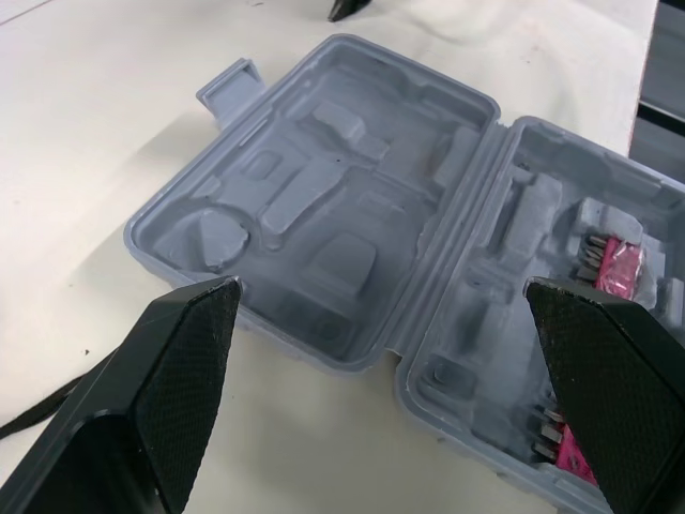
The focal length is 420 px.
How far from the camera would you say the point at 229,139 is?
21.2 centimetres
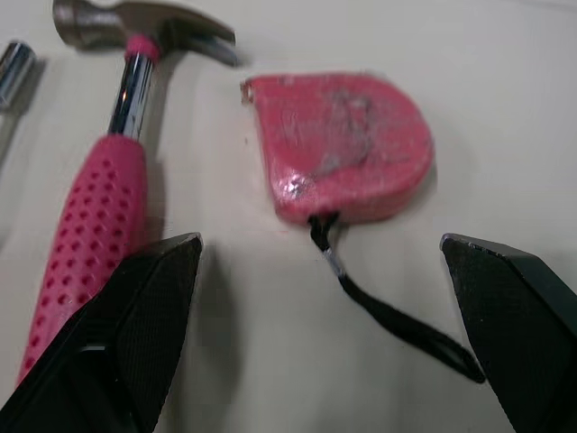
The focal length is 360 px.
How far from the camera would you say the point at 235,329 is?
9.5 centimetres
